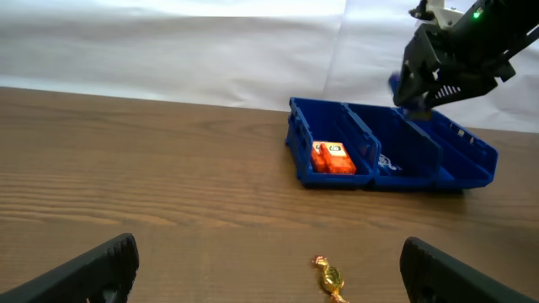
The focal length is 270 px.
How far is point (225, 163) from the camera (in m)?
0.42
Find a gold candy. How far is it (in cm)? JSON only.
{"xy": [332, 278], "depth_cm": 26.7}
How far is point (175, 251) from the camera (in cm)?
27.8
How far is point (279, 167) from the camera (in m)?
0.43
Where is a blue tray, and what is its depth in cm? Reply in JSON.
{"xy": [434, 156], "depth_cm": 39.3}
